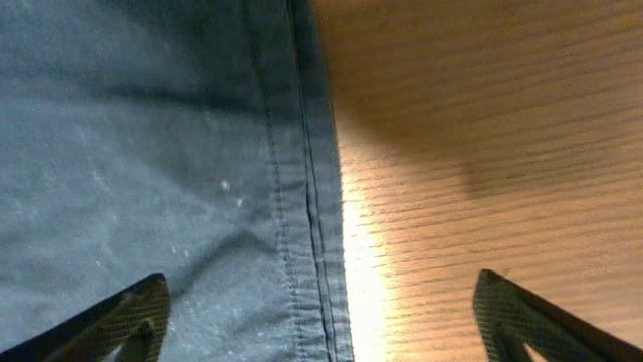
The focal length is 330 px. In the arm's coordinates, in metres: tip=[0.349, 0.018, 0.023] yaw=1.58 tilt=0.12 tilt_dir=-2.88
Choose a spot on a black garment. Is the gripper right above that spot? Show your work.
Black garment: at (168, 157)
Going straight down, the gripper lands at: (321, 245)
Gap right in the picture ≈ -0.056 m
Gap up in the picture ≈ 0.034 m
Picture right, in the arm's axes = (cos(yaw), sin(yaw)) = (cos(1.58), sin(1.58)) = (-0.009, 1.000)
Picture up, in the arm's axes = (-sin(yaw), cos(yaw)) = (-1.000, -0.009)
Move = gap right × picture right + gap up × picture up = -0.056 × (-0.009, 1.000) + 0.034 × (-1.000, -0.009) = (-0.033, -0.056) m
Target = tip + move = (0.349, 0.018) + (-0.033, -0.056) = (0.316, -0.038) m
Distance to move = √((-0.033)² + (-0.056)²) = 0.065 m
Lined up (within 0.02 m)? 0.065 ≥ 0.02, so no
